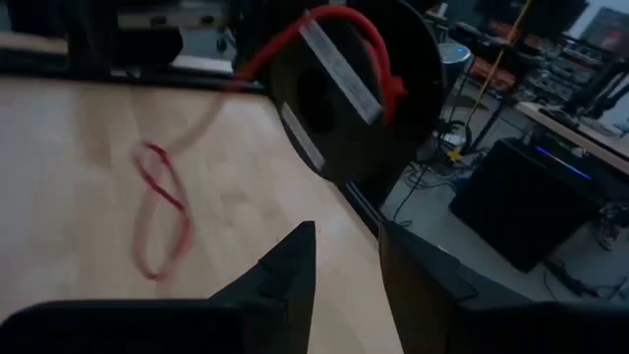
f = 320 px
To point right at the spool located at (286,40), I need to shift 2.4 cm left and 6.3 cm up.
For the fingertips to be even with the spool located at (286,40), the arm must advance 5.8 cm.
